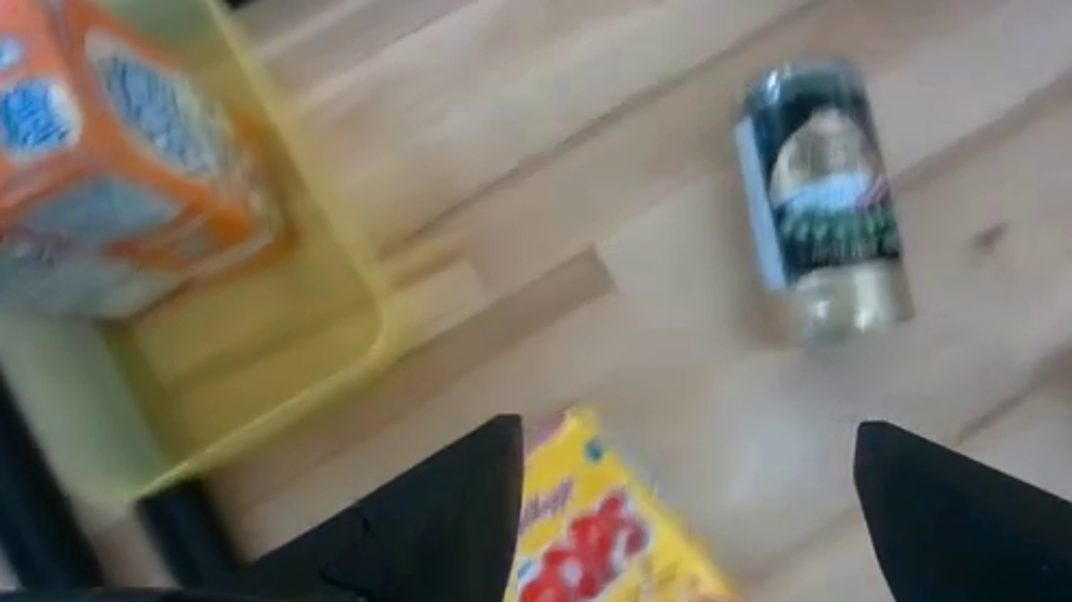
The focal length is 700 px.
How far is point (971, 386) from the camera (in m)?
0.32
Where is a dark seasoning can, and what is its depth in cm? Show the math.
Location: (826, 232)
Endpoints: (792, 66), (846, 336)
Span in the image = sqrt((846 - 792)^2 + (336 - 66)^2) = 275 px
True span ≈ 10.9 cm
Depth = focal length * true span / span in the image = 700 * 10.9 / 275 = 27.7 cm
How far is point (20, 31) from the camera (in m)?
0.20
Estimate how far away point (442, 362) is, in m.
0.32
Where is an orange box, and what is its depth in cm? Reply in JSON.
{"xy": [105, 163], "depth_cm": 19.9}
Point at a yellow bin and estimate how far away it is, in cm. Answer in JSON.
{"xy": [267, 343], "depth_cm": 31.3}
